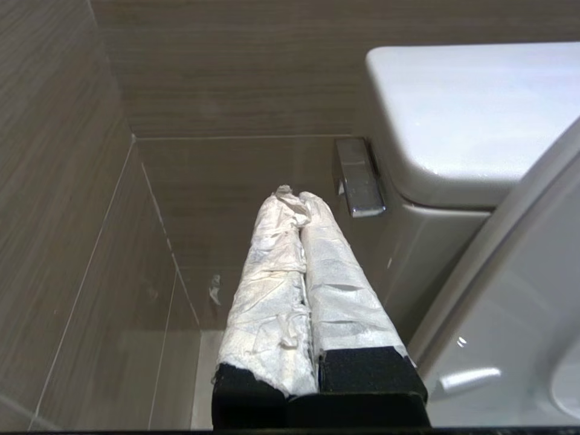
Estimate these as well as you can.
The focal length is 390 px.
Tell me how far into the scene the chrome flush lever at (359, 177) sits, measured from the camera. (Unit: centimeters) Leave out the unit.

32.1

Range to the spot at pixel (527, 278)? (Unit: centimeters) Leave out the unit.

26.7

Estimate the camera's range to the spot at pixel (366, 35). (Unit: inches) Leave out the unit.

18.4

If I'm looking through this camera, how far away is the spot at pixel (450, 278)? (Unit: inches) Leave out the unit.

11.3

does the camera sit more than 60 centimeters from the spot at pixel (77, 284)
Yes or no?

No

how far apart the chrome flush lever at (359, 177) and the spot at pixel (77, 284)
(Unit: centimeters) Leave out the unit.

29.2

